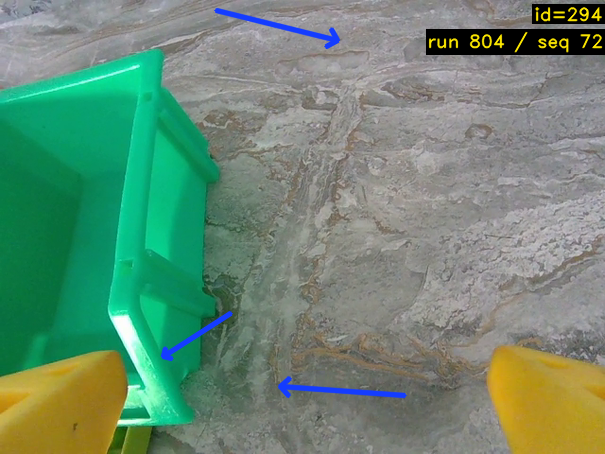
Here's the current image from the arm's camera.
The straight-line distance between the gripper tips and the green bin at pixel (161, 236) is 12.2 cm.
